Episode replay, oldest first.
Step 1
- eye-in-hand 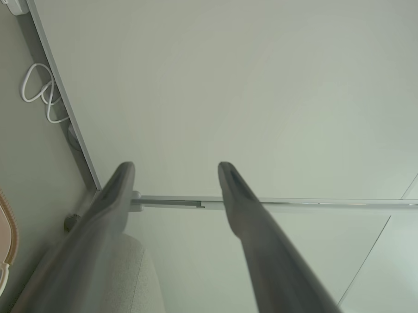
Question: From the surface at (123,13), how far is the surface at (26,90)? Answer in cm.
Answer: About 35.7 cm.

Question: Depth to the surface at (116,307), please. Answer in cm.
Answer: About 49.7 cm.

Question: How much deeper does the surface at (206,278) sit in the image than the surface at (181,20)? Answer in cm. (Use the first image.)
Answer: About 70.0 cm.

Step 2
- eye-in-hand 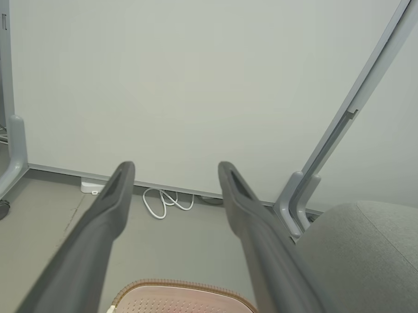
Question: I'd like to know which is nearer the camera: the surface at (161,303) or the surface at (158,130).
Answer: The surface at (161,303).

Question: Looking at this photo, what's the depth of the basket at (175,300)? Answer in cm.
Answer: About 45.4 cm.

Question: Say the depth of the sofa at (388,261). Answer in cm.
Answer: About 45.2 cm.

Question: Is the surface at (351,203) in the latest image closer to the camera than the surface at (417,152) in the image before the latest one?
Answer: Yep.

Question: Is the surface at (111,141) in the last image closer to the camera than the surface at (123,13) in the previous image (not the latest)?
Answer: Nope.

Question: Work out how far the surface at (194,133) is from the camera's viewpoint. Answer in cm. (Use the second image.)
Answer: About 71.8 cm.

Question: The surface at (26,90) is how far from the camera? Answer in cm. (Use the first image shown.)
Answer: About 58.4 cm.

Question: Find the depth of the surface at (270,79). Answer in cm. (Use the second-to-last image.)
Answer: About 64.5 cm.

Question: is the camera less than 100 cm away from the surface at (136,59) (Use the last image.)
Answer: Yep.

